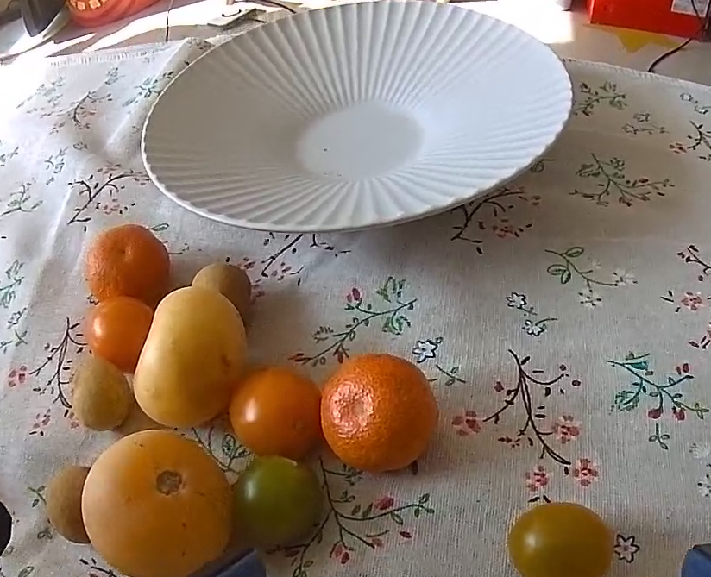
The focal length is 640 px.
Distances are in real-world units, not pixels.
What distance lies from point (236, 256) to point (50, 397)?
0.341 feet

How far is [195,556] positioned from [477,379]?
116 mm

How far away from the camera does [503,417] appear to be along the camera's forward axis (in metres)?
0.217

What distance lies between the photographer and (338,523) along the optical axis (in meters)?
0.198

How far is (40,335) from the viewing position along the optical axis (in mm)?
270

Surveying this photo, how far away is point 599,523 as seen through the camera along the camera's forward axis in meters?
0.168

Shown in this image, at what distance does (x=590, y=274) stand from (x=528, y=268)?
27mm

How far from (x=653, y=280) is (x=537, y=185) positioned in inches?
2.90

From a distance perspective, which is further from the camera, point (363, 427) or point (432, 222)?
point (432, 222)

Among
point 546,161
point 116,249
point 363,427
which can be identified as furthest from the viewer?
point 546,161

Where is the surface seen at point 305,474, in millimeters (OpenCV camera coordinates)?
(-17, 57, 195)

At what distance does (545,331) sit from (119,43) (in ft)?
4.074

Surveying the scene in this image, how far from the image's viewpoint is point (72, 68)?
1.461ft

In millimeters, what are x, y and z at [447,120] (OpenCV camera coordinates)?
(45, -88, 323)

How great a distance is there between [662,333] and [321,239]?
0.496 ft

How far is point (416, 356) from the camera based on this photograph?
235mm

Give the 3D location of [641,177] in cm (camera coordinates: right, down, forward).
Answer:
(14.2, -6.1, 30.1)

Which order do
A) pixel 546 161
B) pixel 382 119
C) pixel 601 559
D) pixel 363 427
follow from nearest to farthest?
pixel 601 559
pixel 363 427
pixel 546 161
pixel 382 119

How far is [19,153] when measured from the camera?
0.373 metres

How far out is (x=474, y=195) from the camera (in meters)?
0.237

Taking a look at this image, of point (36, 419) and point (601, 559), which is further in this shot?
point (36, 419)

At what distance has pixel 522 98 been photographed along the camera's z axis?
30.0 cm

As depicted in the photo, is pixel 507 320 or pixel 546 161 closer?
pixel 507 320
